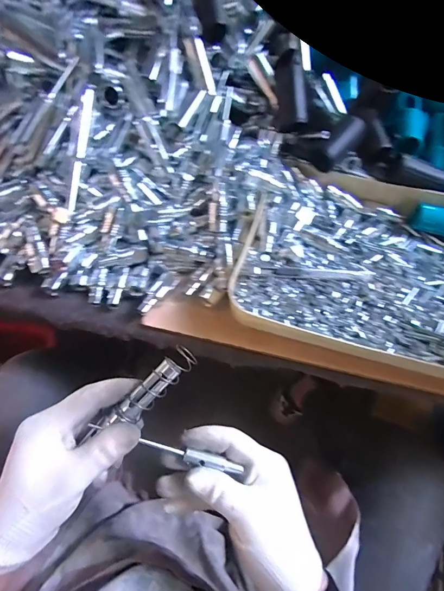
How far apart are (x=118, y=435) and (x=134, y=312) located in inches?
5.68

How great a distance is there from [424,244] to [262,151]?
226 millimetres

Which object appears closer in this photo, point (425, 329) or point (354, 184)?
point (425, 329)

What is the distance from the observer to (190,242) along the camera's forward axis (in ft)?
1.220

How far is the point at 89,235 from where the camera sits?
14.26 inches

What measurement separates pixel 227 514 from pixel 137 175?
34.2cm

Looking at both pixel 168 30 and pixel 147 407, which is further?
pixel 168 30

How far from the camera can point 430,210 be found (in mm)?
385

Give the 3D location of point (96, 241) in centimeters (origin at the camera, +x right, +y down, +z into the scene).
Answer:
(-14.0, -6.0, 36.8)

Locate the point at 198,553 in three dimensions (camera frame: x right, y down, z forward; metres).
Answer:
(-0.028, 0.319, 0.408)

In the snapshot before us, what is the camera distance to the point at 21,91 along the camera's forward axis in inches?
15.61

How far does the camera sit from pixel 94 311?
0.367m

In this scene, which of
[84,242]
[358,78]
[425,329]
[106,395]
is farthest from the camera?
[358,78]

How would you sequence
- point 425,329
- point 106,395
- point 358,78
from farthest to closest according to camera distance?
point 358,78 > point 425,329 > point 106,395

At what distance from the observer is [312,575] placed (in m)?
0.243

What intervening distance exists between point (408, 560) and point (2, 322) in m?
0.855

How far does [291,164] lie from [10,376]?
18.26 inches

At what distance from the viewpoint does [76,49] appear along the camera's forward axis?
397mm

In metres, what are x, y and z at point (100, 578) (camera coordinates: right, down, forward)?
(-0.116, 0.272, 0.317)

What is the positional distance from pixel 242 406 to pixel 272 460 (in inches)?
21.43

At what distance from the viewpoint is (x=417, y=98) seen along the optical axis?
42.5 cm

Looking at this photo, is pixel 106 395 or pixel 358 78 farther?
pixel 358 78

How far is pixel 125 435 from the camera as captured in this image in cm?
25.3
